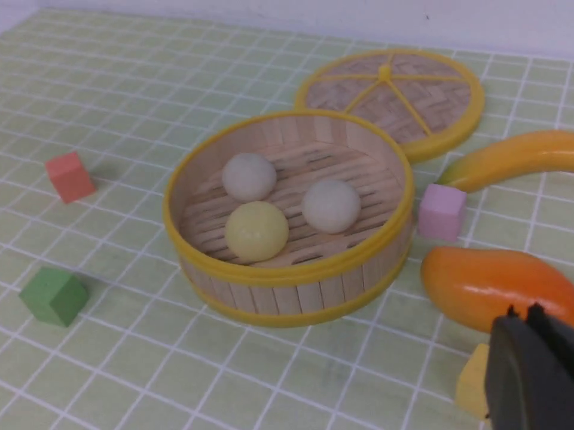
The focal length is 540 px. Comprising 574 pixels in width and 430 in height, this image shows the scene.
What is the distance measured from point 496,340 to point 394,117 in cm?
51.3

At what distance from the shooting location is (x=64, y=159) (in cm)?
59.3

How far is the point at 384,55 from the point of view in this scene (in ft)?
2.251

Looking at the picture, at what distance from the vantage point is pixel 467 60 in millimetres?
703

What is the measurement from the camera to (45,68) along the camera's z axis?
2.804 feet

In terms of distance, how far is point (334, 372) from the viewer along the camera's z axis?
0.406m

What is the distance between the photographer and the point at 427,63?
66.4 centimetres

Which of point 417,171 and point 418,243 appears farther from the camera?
point 417,171

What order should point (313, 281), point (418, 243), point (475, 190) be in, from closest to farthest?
point (313, 281), point (418, 243), point (475, 190)

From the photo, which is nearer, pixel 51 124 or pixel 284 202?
pixel 284 202

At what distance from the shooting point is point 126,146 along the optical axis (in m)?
0.666

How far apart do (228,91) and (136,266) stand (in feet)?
1.003

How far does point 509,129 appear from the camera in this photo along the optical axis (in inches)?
23.10

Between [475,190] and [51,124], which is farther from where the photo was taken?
[51,124]

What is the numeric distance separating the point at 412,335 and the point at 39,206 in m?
0.425

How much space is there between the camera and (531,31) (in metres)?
0.671

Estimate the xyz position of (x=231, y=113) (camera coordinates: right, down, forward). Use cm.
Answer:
(-6.9, -12.7, 68.6)

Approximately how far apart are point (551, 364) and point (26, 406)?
0.438m

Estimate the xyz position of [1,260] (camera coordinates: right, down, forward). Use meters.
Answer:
(-0.284, 0.045, 0.554)

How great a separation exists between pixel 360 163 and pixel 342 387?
0.231 metres

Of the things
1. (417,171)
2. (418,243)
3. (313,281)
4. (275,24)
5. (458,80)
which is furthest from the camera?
(275,24)

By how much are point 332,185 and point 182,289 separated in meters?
0.164

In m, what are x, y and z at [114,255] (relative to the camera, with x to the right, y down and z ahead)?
(-0.167, 0.039, 0.534)
